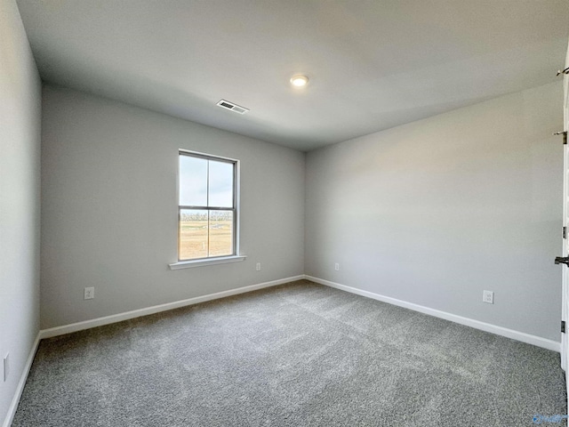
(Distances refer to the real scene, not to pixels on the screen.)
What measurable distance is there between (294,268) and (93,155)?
11.2 ft

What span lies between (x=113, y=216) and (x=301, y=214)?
300 cm

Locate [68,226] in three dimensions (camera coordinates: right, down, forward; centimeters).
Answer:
(-218, 13, 251)

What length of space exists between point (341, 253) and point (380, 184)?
1286 millimetres

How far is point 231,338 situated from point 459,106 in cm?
349

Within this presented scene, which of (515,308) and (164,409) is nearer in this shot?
(164,409)

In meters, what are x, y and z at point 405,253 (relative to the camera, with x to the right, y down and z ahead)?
(1.63, 0.53, 3.34)

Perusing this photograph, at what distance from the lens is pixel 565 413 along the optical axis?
1.51 m

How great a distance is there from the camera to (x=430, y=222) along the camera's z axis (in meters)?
3.10

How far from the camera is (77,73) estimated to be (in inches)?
87.9

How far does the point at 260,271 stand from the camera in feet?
13.6

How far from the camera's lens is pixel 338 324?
2.79m

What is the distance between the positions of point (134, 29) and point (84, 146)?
1491 millimetres

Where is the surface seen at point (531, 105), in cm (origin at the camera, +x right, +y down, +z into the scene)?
(238, -104, 240)

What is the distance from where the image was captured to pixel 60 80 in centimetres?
236

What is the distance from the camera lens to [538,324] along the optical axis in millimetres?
2346

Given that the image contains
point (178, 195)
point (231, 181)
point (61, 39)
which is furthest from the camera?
point (231, 181)

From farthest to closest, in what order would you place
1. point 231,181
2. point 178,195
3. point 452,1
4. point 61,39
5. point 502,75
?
point 231,181 > point 178,195 > point 502,75 > point 61,39 > point 452,1

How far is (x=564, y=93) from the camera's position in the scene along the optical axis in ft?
7.08

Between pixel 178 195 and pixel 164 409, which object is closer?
pixel 164 409

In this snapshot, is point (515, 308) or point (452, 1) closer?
point (452, 1)

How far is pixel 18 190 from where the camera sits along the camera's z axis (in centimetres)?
165

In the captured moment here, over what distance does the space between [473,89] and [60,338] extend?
15.3 feet
